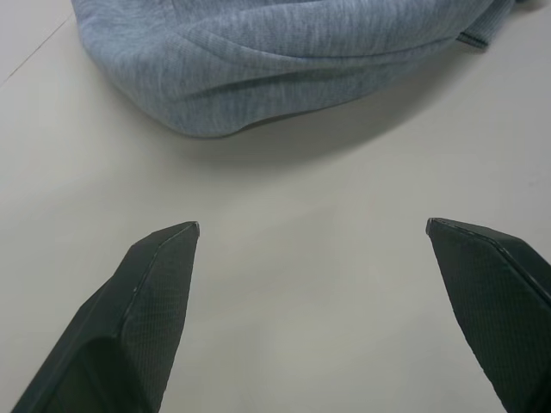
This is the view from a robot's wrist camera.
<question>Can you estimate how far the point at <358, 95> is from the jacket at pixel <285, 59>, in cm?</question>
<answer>Roughly 5.5 cm.</answer>
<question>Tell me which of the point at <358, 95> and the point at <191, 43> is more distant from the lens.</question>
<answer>The point at <358, 95>.</answer>
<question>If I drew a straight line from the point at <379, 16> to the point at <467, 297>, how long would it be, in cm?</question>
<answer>Roughly 10.6 cm.</answer>
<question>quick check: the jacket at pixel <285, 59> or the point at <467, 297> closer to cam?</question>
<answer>The point at <467, 297>.</answer>
